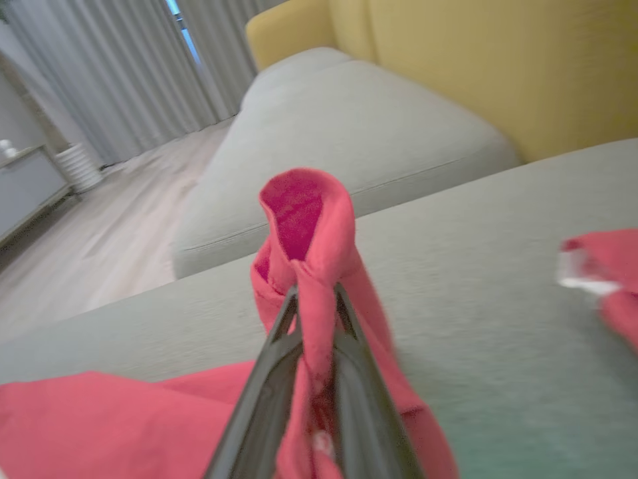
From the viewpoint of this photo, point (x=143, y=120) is 3324 mm away.
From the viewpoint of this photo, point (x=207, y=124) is 3395 mm away.
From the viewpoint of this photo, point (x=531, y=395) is 138 mm away.
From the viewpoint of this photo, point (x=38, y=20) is 2831 mm away.
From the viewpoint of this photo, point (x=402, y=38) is 926 mm away.
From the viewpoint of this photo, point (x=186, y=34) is 3011 mm away.
